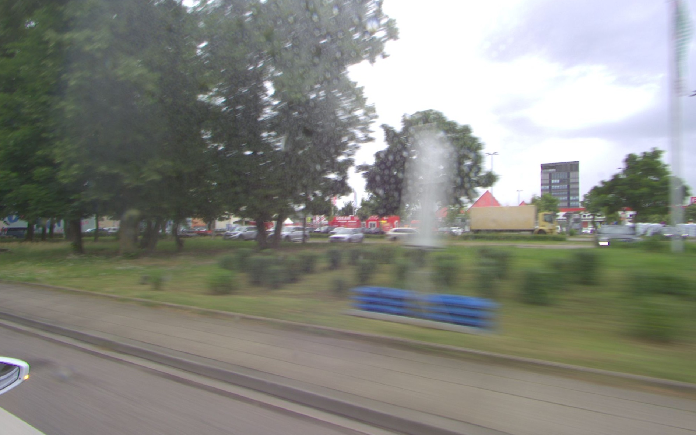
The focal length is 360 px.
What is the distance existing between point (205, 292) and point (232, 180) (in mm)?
11284

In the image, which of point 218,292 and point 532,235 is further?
point 532,235

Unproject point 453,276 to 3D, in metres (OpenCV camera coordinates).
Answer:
(2.34, 1.25, 7.95)

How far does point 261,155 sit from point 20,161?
1111 centimetres

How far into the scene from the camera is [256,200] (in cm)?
1886

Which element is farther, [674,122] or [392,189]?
[392,189]

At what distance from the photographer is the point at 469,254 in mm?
15590

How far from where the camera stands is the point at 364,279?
29.5 feet

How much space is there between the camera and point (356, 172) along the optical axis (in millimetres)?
23071

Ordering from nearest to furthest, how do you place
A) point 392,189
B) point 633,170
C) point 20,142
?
point 20,142 < point 392,189 < point 633,170

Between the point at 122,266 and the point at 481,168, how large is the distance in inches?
763

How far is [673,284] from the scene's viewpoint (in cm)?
708

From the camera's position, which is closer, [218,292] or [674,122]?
[218,292]

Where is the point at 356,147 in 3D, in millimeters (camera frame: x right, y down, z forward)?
(528, -4146, 22389)

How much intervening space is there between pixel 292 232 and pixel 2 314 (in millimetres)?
27008

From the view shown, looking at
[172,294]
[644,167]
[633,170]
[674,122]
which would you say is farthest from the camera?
[633,170]

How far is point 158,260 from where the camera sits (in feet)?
54.2

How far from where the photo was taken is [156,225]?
66.4 feet

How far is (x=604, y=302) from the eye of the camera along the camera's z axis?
6.76 m

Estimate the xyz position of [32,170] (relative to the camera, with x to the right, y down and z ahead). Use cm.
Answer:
(-1507, -217, 1739)

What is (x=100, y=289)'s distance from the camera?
7.78 m

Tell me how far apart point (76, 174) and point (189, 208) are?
5.21 metres

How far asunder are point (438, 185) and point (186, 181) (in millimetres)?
17877
